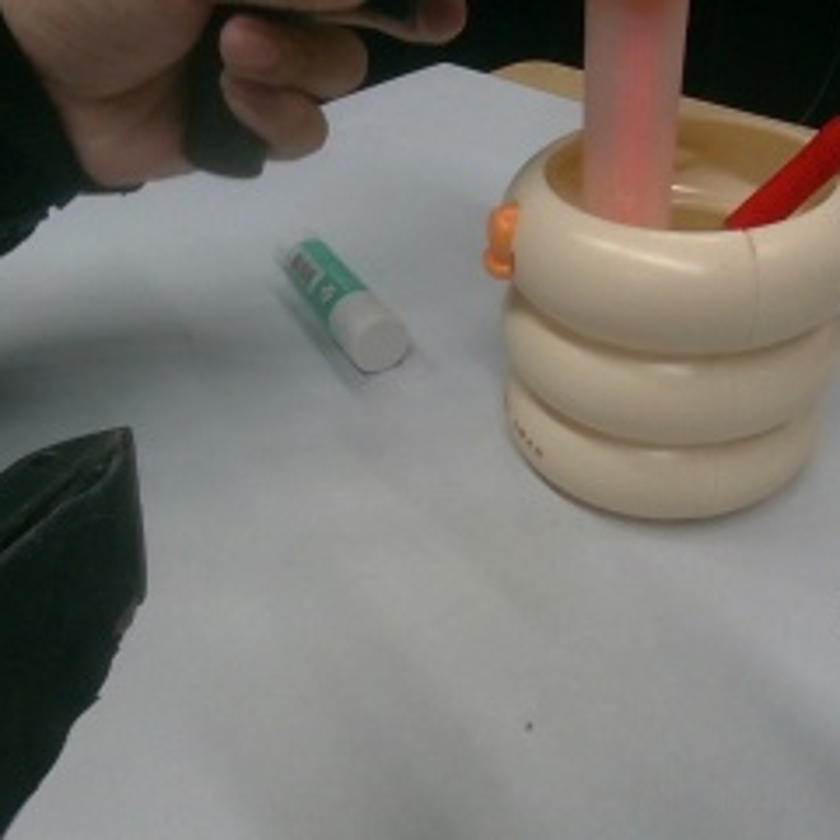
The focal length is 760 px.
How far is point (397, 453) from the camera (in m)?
0.279
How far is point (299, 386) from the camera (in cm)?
31.5
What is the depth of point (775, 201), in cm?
20.7
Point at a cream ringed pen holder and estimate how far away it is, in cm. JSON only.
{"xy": [673, 327], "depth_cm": 18.6}
